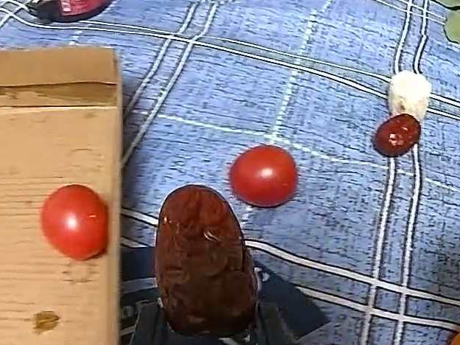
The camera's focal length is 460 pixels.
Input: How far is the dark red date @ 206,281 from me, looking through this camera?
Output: 110 mm.
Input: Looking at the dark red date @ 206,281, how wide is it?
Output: 24 mm.
